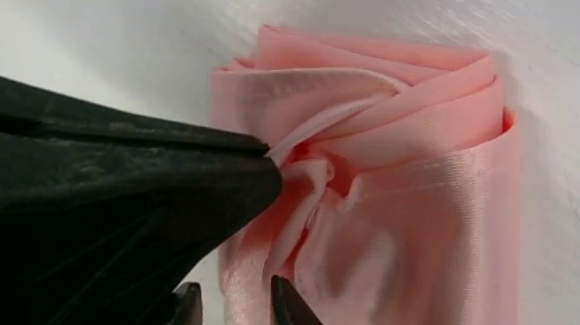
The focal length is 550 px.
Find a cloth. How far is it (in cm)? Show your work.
Position in the image: (389, 226)
Opposite edges: (223, 290), (518, 279)
Size in the image = √((518 − 223)² + (290 − 279)²) = 295 px
Physical size ≈ 8.0 cm
Depth = focal length × physical size ÷ size in the image = 550 × 8.0 ÷ 295 = 14.9 cm
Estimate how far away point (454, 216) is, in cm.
13.2
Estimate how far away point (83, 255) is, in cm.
10.9
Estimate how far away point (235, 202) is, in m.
0.13
